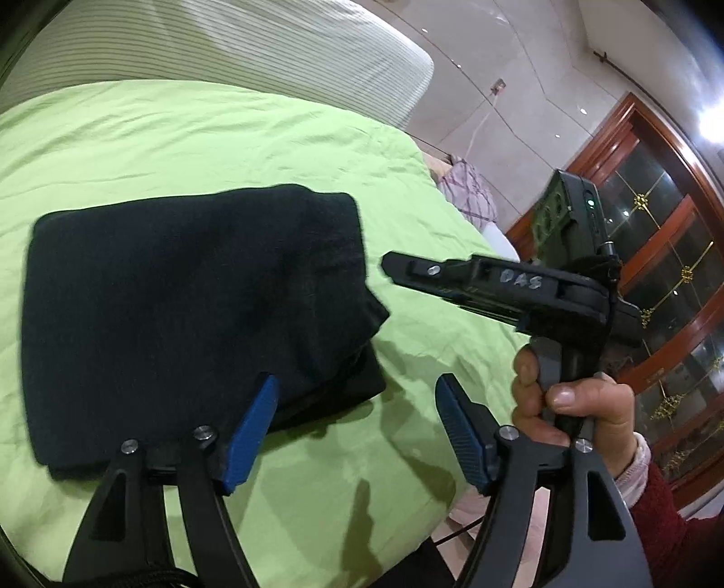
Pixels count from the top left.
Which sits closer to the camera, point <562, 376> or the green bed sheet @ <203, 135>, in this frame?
Point <562, 376>
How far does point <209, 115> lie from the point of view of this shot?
31 cm
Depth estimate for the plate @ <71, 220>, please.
No plate visible
